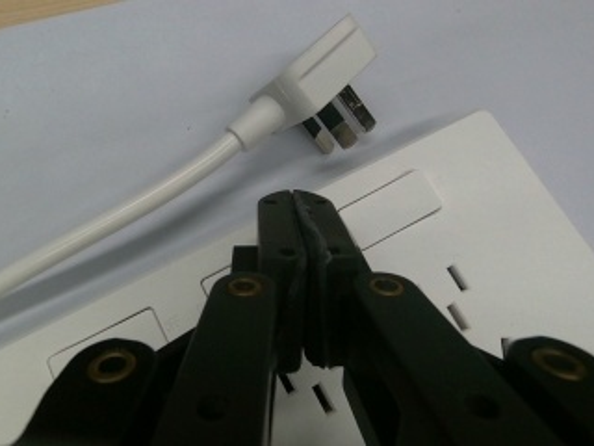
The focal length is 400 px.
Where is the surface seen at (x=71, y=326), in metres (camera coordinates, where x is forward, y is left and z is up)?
(0.102, 0.060, -0.027)

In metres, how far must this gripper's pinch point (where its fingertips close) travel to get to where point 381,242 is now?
0.025

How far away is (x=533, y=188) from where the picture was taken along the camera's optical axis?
0.130m

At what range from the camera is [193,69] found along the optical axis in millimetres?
156

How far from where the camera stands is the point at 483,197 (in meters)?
0.127

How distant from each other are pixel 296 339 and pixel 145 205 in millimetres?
65

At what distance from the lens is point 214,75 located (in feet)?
0.513

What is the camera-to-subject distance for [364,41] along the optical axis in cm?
12.9

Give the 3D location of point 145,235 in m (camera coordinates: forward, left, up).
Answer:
(0.136, 0.052, -0.004)

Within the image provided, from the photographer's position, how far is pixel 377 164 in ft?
0.414

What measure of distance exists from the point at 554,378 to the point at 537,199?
85 millimetres

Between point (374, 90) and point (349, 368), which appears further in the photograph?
point (374, 90)

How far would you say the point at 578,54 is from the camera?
7.04 inches

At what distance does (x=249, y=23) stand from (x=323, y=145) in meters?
0.064

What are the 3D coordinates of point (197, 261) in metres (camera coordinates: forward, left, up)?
(0.110, 0.028, -0.011)

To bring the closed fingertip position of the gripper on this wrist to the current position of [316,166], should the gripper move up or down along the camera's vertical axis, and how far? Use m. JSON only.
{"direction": "up", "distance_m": 0.023}

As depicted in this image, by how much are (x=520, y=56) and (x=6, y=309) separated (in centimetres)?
21.8

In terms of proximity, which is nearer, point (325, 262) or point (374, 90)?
point (325, 262)

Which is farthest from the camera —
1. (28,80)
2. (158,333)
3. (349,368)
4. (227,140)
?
(28,80)

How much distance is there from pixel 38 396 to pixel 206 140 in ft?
0.316

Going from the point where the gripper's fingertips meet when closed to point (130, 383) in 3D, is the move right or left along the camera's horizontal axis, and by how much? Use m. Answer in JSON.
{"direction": "left", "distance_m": 0.024}

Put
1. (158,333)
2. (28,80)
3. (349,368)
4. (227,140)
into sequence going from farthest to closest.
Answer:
(28,80), (227,140), (158,333), (349,368)

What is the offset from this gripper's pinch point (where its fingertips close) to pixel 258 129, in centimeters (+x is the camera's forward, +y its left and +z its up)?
(1.5, 1.3, 3.2)

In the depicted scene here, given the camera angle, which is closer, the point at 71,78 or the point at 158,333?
the point at 158,333

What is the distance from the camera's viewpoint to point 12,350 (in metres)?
0.098

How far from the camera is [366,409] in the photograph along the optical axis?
0.072 meters

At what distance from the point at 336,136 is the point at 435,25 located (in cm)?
8.1
